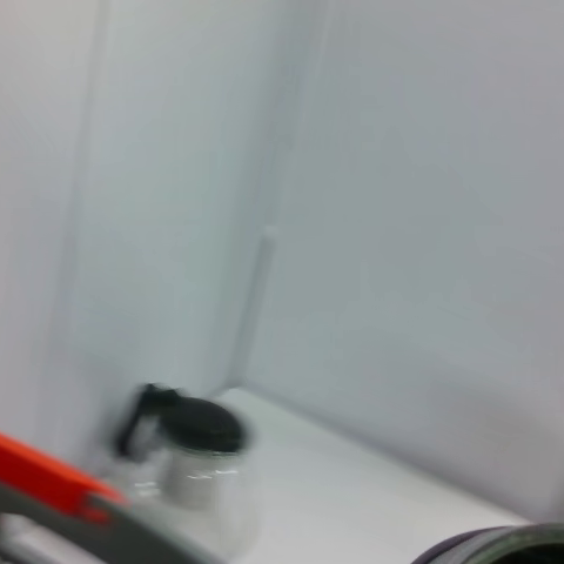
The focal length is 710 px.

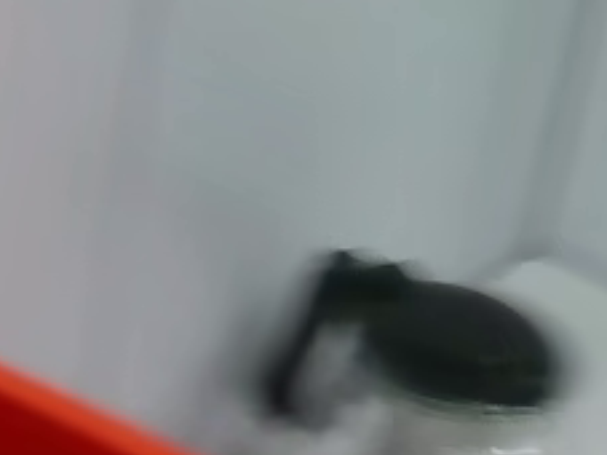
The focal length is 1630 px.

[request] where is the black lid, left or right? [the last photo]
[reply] right
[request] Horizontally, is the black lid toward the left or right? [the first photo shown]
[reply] left
